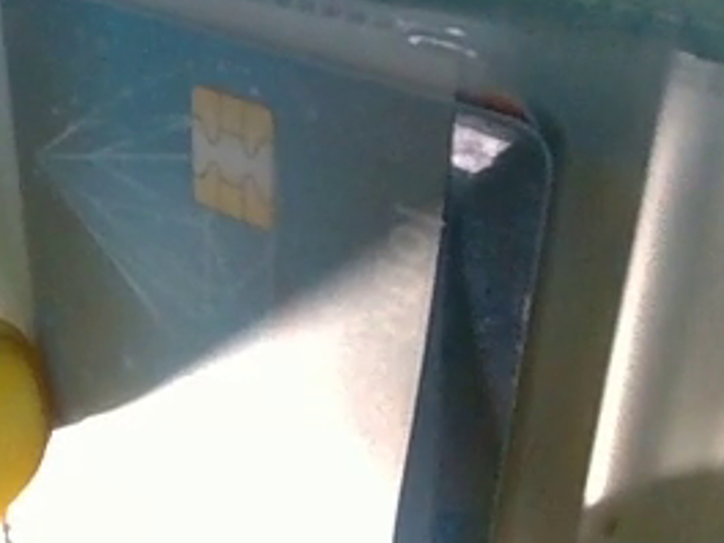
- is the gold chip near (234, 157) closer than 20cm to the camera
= yep
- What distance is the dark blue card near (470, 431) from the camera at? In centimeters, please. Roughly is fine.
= 9
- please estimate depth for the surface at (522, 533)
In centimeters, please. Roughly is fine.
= 9
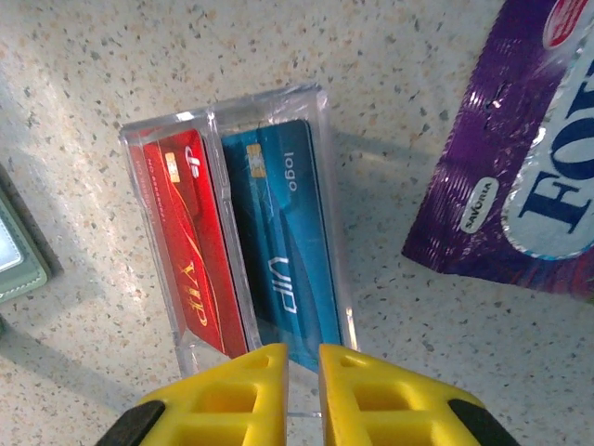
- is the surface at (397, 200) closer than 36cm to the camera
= yep
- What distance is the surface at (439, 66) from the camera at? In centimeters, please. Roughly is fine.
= 15
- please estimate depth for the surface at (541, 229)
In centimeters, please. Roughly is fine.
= 14
